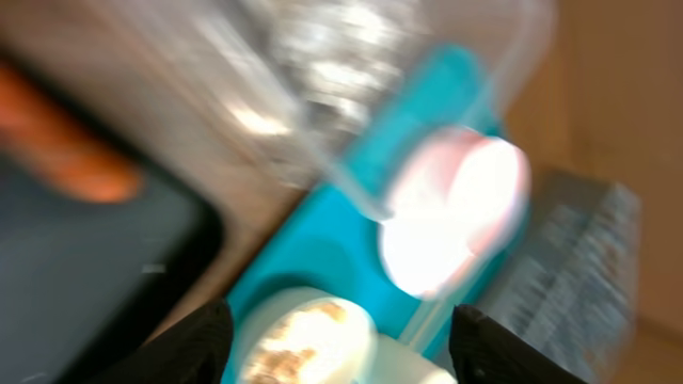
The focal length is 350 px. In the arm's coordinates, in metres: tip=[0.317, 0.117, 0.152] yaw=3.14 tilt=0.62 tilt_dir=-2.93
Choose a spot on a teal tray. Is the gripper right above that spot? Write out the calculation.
Teal tray: at (318, 255)
Spot straight below the gripper: (193, 174)
Offset right in the picture ~ 0.094 m
Offset up in the picture ~ -0.089 m
Picture right, in the arm's axes = (cos(yaw), sin(yaw)) = (cos(3.14), sin(3.14)) = (-1.000, 0.002)
Picture up, in the arm's axes = (-sin(yaw), cos(yaw)) = (-0.002, -1.000)
Move = offset right * picture right + offset up * picture up = 0.094 * (-1.000, 0.002) + (-0.089) * (-0.002, -1.000) = (-0.094, 0.089) m
New position = tip + move = (0.317, 0.117) + (-0.094, 0.089) = (0.223, 0.206) m
Length of the move = sqrt((-0.094)**2 + 0.089**2) = 0.129 m
Lined up (within 0.02 m)? 0.129 >= 0.02, so no
